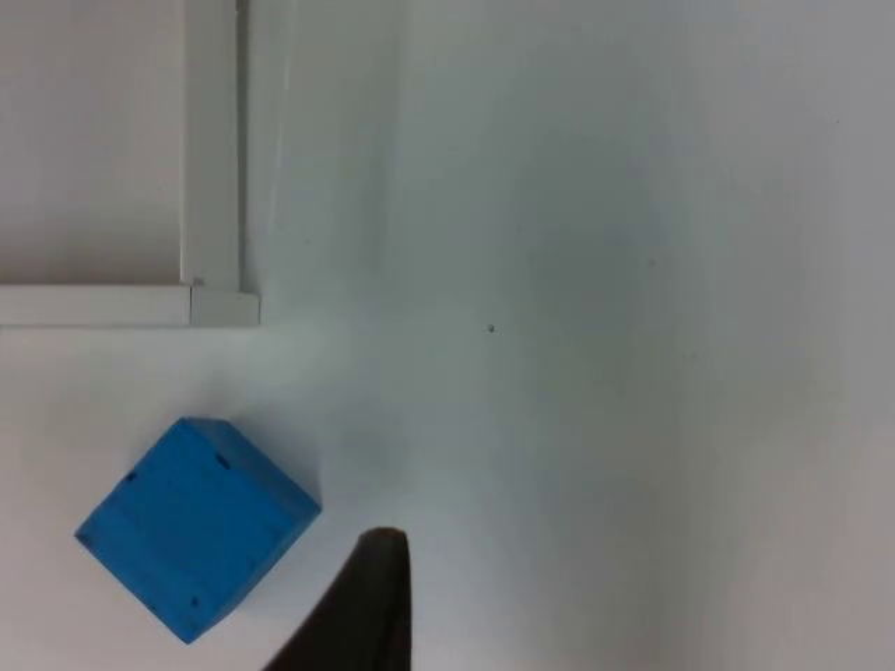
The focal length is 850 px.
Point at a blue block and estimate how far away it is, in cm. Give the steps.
Pixel: (203, 517)
Endpoints: (133, 592), (262, 453)
Span in the image = sqrt((262 - 133)**2 + (592 - 453)**2) = 190 px
Actual span ~ 6.2 cm
Distance = focal length * actual span / span in the image = 850 * 6.2 / 190 = 27.7 cm
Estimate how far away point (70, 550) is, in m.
0.310
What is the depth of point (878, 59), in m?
0.318
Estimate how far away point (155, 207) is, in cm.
32.4
